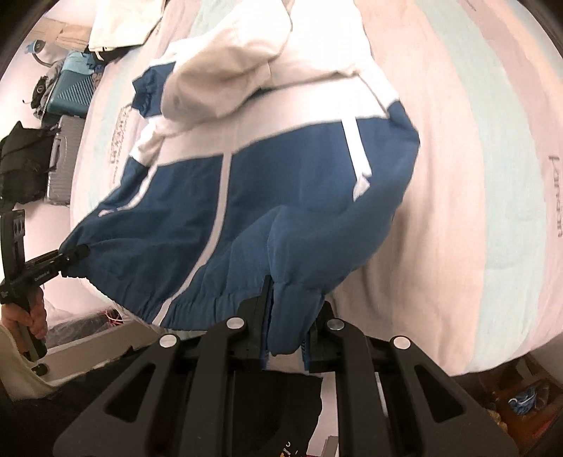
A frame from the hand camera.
Depth estimate for point <108, 183>, please.

Roughly 44.0 cm

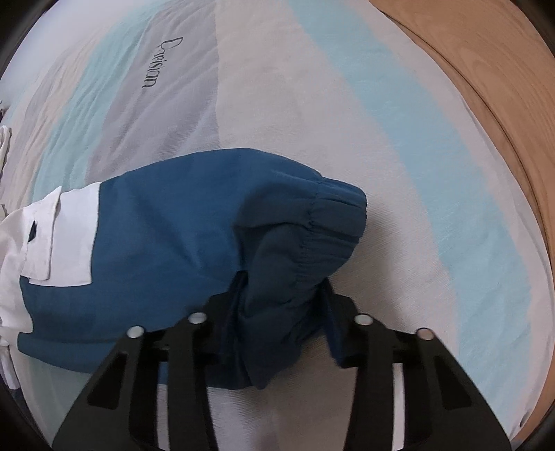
Depth estimate for point <391, 68>, please.

Roughly 20.2 cm

